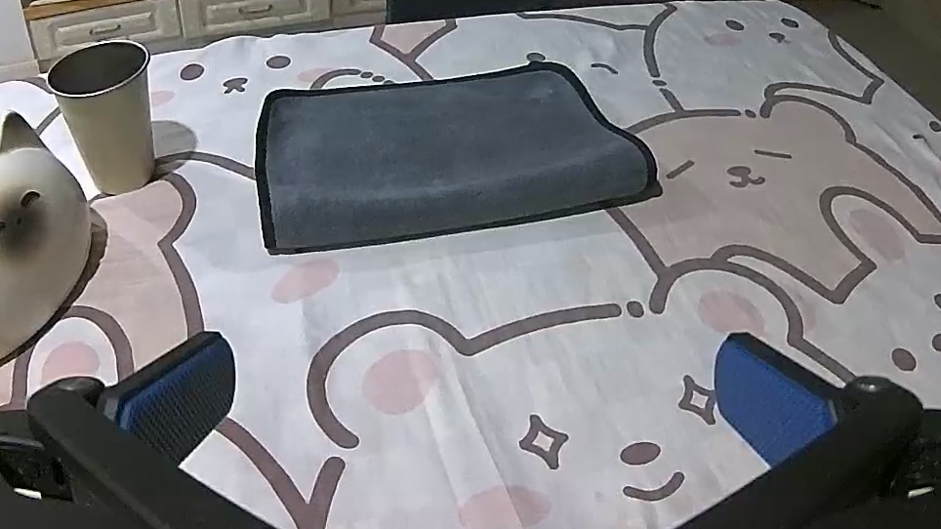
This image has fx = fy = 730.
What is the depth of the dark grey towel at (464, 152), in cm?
58.5
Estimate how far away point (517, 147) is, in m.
0.595
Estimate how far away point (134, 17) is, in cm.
206.0
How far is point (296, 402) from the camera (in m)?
0.404
